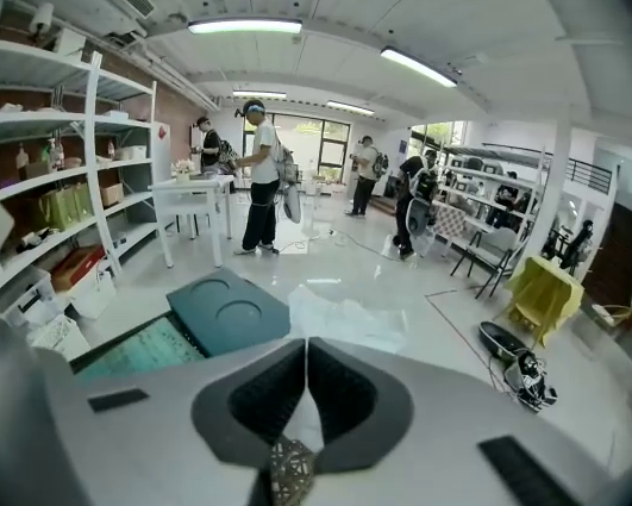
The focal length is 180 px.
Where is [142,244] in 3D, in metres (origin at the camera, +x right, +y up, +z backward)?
(-2.212, 0.095, -1.745)

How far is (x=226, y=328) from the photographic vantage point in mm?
261

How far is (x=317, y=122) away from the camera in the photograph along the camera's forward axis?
182.05 inches

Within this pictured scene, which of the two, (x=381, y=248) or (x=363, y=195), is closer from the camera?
(x=381, y=248)

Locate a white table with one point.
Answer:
(194,191)

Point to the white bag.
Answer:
[346,316]

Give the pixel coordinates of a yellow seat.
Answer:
(544, 293)

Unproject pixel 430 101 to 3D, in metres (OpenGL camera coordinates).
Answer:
(2.505, 3.233, -2.823)

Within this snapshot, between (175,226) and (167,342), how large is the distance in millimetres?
2878

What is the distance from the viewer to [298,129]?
183.43 inches

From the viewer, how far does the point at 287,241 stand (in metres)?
2.33

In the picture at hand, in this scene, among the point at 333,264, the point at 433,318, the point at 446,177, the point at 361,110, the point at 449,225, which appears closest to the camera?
the point at 433,318

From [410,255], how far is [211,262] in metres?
2.39

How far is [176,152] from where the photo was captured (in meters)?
2.99

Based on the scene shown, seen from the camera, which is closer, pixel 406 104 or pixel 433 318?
pixel 433 318

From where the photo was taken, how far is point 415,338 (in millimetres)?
1140

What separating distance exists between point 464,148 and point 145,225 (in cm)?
519.4

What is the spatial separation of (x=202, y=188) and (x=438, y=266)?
9.260 feet

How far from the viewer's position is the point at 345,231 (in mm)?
2937

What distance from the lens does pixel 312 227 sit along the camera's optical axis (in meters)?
2.88
